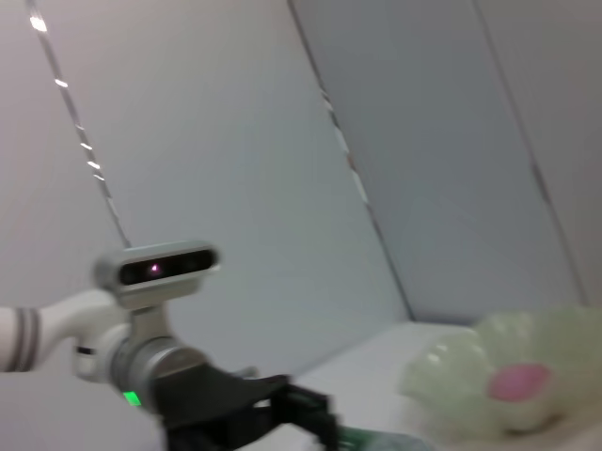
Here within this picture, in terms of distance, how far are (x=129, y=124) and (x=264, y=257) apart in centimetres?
30.4

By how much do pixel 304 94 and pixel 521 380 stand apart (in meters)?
0.650

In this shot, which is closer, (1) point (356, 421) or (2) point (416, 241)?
(1) point (356, 421)

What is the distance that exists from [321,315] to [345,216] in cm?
17.9

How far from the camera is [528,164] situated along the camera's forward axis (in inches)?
25.91

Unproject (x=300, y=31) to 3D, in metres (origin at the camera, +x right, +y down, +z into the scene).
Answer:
(-0.012, -0.346, 1.014)

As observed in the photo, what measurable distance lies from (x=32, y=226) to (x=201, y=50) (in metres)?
0.388

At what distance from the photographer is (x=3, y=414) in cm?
80.2

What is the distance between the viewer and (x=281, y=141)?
98.4 centimetres

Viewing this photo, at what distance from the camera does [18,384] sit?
813mm

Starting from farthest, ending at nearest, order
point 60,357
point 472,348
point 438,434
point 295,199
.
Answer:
1. point 295,199
2. point 60,357
3. point 472,348
4. point 438,434

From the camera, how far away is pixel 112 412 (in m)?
0.855

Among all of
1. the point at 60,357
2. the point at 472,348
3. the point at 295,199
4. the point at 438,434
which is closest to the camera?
the point at 438,434

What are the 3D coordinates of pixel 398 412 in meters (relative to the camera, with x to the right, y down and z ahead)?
(0.105, 0.216, 0.662)

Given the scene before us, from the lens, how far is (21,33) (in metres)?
0.866

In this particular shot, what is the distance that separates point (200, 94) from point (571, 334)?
657 millimetres

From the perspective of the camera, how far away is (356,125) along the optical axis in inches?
37.84

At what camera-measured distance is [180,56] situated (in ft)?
3.086

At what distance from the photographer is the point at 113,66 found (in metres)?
0.904

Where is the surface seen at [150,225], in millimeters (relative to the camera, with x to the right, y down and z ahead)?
(-246, -1, 897)

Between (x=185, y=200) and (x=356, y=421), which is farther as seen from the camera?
(x=185, y=200)

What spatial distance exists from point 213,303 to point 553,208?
0.529 meters

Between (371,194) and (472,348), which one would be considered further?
(371,194)
